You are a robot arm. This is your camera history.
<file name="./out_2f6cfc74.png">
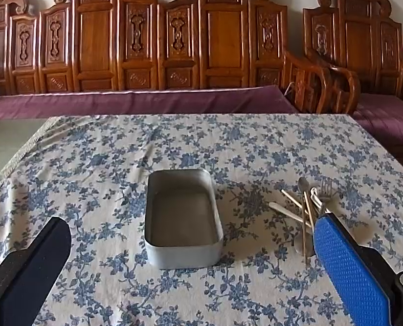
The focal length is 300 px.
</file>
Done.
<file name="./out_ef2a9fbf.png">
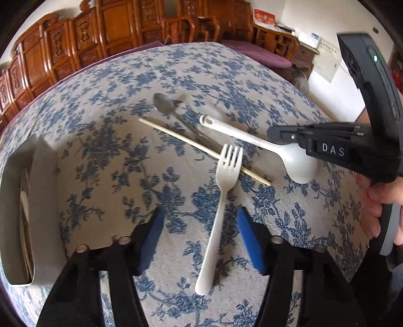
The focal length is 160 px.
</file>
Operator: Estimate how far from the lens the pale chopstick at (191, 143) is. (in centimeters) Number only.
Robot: 18
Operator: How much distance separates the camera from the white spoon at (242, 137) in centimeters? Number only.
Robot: 19
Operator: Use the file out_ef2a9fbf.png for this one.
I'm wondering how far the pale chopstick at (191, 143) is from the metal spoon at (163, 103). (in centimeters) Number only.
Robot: 9
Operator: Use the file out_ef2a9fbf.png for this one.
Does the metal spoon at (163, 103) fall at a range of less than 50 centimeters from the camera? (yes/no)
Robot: yes
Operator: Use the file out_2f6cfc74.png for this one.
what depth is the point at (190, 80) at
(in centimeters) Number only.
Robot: 155
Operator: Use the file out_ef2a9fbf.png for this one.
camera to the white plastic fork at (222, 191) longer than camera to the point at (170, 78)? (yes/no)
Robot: no
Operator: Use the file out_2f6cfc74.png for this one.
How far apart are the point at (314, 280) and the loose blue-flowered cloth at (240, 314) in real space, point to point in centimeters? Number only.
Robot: 13
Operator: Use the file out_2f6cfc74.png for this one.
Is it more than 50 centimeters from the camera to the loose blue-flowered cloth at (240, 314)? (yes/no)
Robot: no
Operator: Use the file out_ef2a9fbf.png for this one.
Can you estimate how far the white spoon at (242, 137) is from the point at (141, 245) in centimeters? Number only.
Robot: 16
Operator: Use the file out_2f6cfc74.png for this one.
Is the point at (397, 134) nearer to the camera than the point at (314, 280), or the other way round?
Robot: point at (314, 280)
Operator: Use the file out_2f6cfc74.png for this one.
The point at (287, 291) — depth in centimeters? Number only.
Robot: 41
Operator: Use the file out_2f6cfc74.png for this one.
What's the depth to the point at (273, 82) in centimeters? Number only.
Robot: 157
